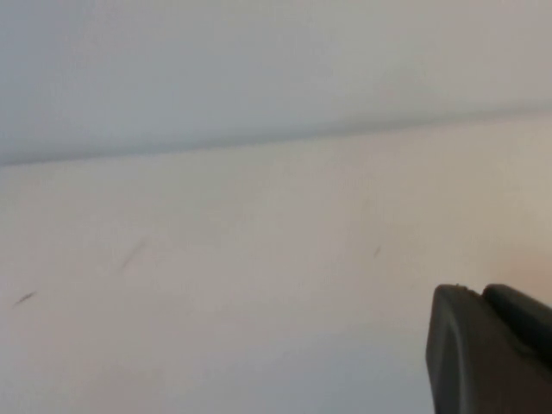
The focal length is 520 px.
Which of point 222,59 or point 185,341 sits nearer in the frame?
point 185,341

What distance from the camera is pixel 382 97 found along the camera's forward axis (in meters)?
0.632

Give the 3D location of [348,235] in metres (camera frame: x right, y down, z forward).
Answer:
(0.071, 0.020, 0.482)

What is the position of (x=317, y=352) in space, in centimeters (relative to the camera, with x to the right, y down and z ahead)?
(3.2, 9.8, 36.8)

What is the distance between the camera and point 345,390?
336 mm

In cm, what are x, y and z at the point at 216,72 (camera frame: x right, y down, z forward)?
(-6.8, -17.0, 62.5)

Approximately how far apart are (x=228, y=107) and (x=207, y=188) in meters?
0.113

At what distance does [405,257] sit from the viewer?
439 millimetres

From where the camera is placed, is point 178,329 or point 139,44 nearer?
point 178,329

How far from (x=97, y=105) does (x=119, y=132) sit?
0.042m

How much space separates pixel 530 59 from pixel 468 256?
0.303 metres

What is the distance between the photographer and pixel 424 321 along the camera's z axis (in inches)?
14.70

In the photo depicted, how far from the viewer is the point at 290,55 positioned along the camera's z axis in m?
0.608

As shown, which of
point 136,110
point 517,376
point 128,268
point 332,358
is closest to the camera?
point 517,376

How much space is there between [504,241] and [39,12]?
0.546 m

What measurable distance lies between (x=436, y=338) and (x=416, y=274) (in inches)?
12.59

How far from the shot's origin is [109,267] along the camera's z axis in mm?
509

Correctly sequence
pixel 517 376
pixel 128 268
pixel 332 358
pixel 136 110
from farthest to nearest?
pixel 136 110 → pixel 128 268 → pixel 332 358 → pixel 517 376

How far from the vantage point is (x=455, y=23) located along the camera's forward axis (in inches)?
22.76

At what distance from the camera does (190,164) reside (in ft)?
2.236

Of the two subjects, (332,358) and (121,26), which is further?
(121,26)

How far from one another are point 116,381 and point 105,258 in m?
0.173

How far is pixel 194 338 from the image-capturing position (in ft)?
1.324
